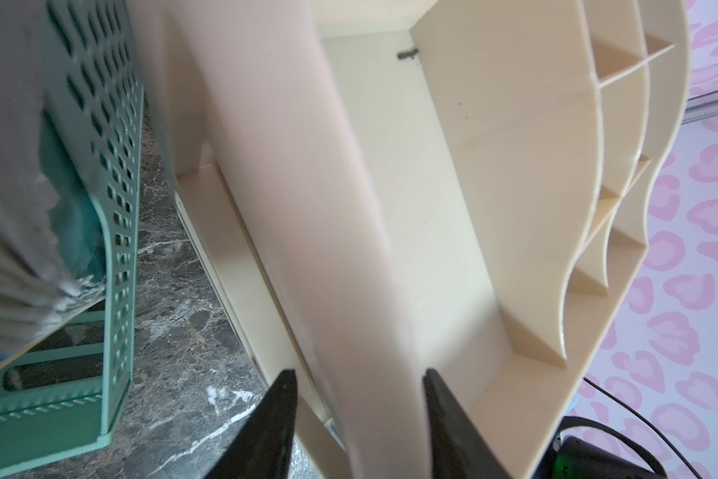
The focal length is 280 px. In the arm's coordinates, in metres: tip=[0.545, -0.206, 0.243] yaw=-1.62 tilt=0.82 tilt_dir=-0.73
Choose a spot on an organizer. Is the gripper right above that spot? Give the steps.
Organizer: at (25, 428)
Spot straight below the gripper: (230, 306)
Offset right in the image ≈ -0.122 m
Offset up in the image ≈ -0.055 m
Image right, in the arm's axes = (cos(yaw), sin(yaw)) = (cos(-1.62), sin(-1.62)) = (-0.049, -0.999)
Image up, in the arm's axes = (-sin(yaw), cos(yaw)) = (0.999, -0.049)
Move = offset right × image right + offset up × image up = -0.122 × (-0.049, -0.999) + (-0.055) × (0.999, -0.049) = (-0.049, 0.125) m
New position = tip + move = (0.545, -0.206) + (-0.049, 0.125) = (0.496, -0.081) m
Length of the move = √((-0.049)² + 0.125²) = 0.134 m
Lined up (within 0.02 m)? 0.134 ≥ 0.02, so no
